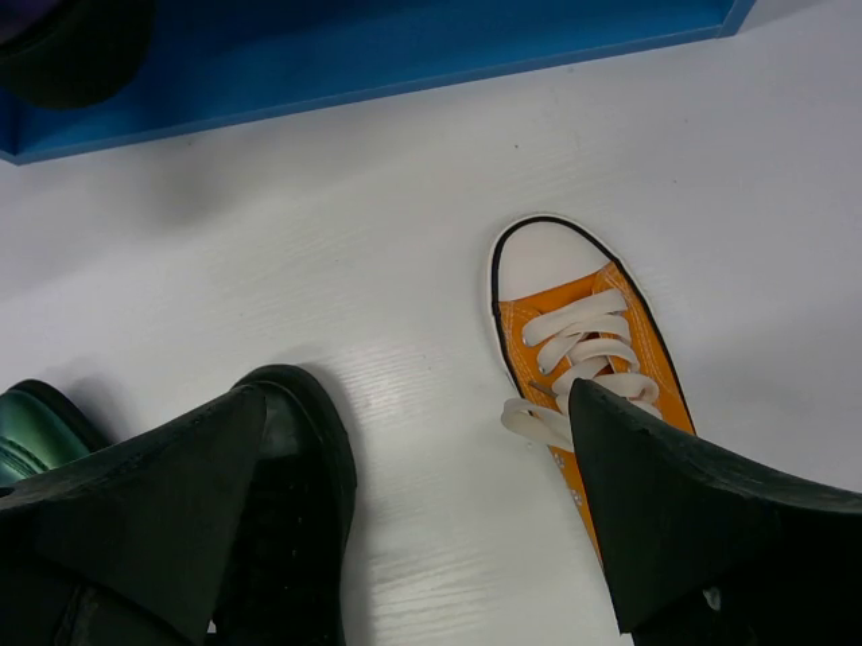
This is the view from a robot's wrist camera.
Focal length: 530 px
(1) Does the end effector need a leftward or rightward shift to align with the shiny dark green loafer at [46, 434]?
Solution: left
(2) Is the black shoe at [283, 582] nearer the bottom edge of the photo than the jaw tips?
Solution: yes
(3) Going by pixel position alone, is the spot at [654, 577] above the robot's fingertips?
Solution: no
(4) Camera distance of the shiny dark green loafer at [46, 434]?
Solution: roughly 31.7 cm
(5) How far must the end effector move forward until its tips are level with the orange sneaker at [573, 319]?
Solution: roughly 8.7 cm
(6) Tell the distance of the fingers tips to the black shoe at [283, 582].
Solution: roughly 17.8 cm
